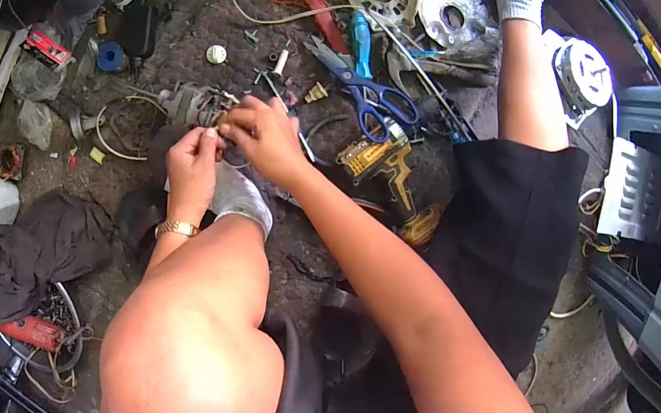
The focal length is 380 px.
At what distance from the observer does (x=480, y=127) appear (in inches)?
24.30

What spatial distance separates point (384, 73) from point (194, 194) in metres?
0.365

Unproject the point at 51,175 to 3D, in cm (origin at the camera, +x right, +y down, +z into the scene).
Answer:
(-53.7, -7.9, 59.7)

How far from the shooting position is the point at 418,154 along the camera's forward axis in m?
0.636

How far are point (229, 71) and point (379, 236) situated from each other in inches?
14.90

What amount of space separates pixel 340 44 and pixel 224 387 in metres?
0.532

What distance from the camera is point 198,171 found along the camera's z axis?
16.53 inches

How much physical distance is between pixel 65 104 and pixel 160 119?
0.676ft

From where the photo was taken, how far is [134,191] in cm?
59.0

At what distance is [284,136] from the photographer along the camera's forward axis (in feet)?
1.445

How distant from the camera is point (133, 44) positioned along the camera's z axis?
21.17 inches

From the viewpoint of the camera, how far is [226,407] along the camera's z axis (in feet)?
0.604

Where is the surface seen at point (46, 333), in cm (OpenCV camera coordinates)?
(-53.5, 23.9, 54.4)

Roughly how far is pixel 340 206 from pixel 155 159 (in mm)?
293

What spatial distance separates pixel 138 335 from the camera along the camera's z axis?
182 millimetres

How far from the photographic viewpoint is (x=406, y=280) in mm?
355

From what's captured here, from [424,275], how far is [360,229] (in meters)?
0.085

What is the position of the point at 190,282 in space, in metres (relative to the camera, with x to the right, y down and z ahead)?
(-0.092, 0.050, 0.234)
